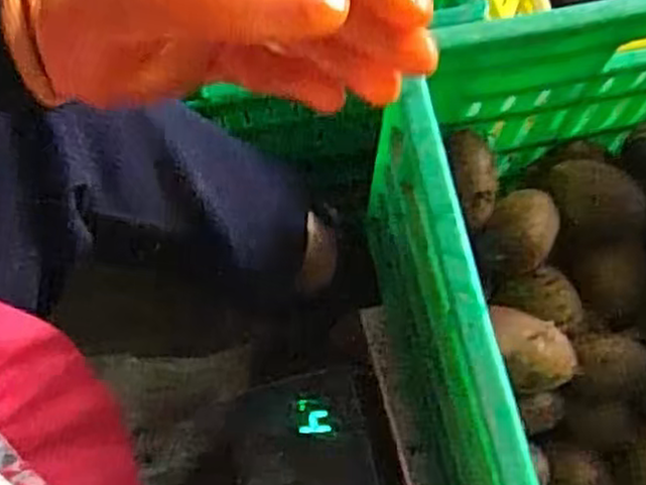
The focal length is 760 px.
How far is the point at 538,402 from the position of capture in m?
0.470

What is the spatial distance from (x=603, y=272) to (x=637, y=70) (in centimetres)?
13.7

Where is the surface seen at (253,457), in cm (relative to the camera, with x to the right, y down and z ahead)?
(-5.6, 17.2, 61.6)

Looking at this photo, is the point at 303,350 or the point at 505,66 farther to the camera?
the point at 303,350

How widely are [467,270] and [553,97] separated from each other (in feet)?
0.581

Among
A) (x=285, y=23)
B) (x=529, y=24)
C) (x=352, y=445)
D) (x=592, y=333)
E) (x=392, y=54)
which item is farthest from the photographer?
(x=352, y=445)

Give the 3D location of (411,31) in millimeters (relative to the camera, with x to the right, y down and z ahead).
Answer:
(37, -88, 316)

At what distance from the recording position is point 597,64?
446mm

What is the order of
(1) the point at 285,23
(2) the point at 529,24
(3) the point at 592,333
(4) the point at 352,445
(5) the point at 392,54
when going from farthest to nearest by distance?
(4) the point at 352,445 → (3) the point at 592,333 → (2) the point at 529,24 → (5) the point at 392,54 → (1) the point at 285,23

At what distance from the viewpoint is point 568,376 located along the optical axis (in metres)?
0.456

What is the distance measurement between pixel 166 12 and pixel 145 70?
0.122ft

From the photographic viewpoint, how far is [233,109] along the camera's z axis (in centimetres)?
62.8

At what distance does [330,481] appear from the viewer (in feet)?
1.947

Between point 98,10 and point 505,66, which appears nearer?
point 98,10

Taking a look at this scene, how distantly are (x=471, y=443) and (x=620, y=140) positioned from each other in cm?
26.3

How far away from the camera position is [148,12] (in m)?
0.273

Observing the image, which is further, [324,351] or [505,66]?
[324,351]

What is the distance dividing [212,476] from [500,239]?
0.311m

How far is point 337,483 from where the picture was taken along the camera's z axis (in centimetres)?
59.2

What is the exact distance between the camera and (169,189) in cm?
49.5

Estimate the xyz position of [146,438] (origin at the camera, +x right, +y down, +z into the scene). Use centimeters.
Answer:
(-15.0, 16.6, 65.1)

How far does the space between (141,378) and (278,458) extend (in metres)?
0.148

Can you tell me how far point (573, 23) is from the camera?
40.8cm
